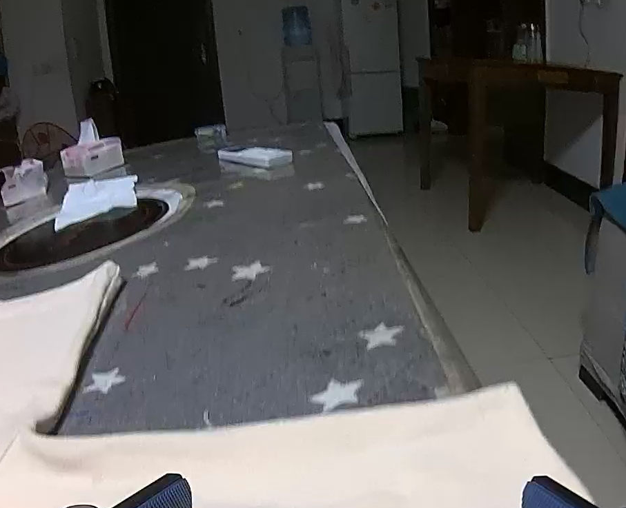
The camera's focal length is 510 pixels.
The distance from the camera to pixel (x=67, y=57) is 380.7 cm.
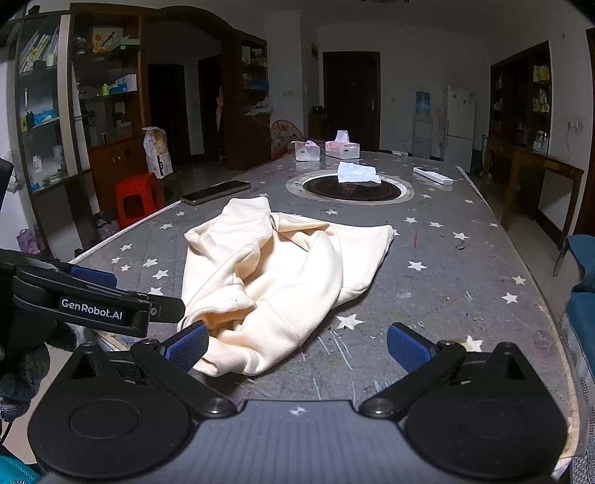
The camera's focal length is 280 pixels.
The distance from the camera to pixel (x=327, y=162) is 90.3 cm.
